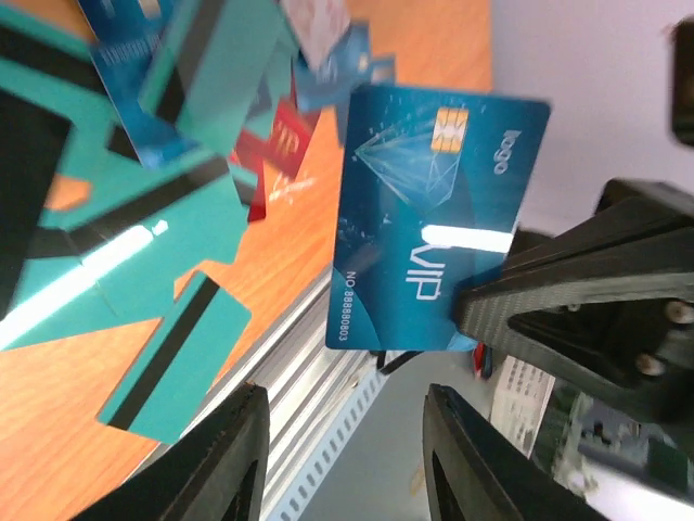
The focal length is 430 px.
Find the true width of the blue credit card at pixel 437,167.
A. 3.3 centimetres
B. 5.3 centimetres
B
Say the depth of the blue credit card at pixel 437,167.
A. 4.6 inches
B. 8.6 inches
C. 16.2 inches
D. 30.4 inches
A
